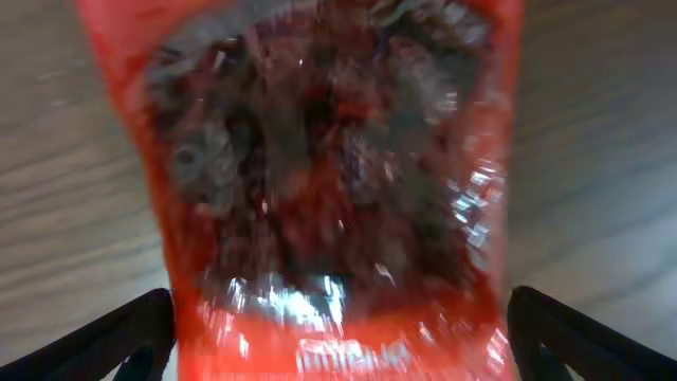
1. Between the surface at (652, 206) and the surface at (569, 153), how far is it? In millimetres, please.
37 mm
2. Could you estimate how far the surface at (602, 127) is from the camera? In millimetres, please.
110 mm
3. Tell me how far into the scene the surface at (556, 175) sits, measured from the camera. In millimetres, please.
114 mm
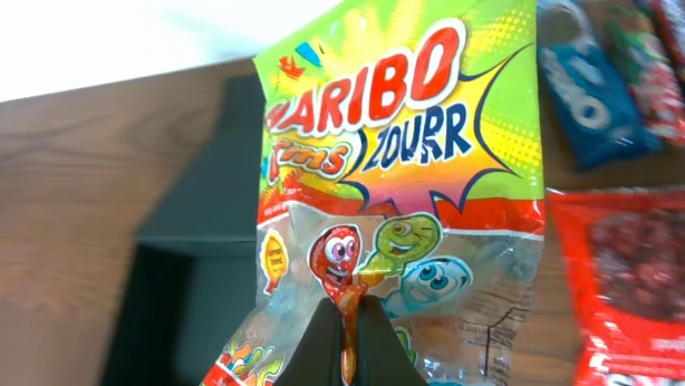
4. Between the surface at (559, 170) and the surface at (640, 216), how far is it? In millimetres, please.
70 mm
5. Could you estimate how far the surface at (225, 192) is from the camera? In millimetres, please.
356 mm
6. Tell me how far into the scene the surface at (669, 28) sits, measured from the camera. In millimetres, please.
295 mm
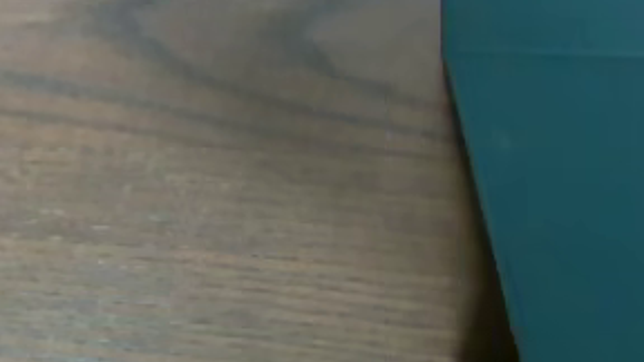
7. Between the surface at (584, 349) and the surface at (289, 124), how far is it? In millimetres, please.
160 mm
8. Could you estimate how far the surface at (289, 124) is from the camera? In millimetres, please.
354 mm
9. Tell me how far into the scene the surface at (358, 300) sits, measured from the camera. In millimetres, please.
338 mm
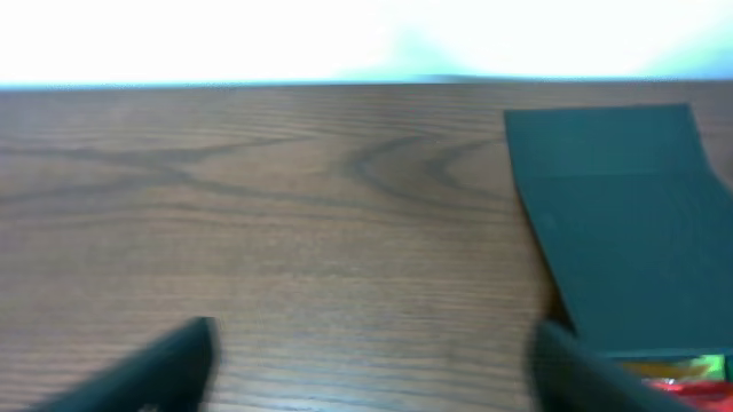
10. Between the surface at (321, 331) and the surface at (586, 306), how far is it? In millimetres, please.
221 mm
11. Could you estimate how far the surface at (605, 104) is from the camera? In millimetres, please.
403 mm
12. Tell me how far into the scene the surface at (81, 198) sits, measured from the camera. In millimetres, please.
382 mm
